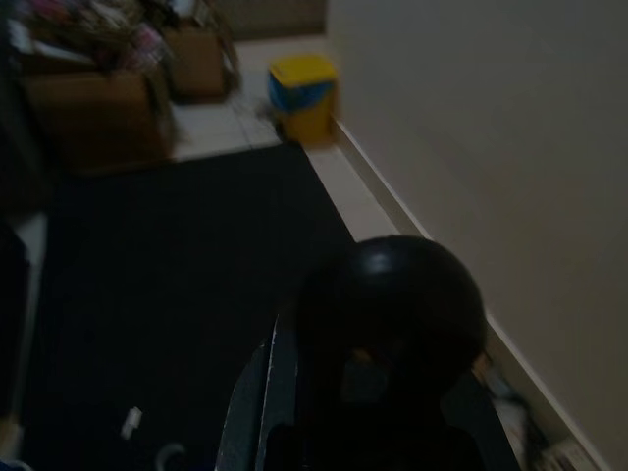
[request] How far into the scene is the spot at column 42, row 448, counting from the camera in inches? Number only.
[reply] 31
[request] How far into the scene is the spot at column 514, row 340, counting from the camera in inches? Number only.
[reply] 35
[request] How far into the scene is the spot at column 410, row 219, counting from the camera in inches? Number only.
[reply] 45
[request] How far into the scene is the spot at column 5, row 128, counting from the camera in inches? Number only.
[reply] 41
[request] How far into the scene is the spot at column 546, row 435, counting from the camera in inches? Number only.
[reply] 34
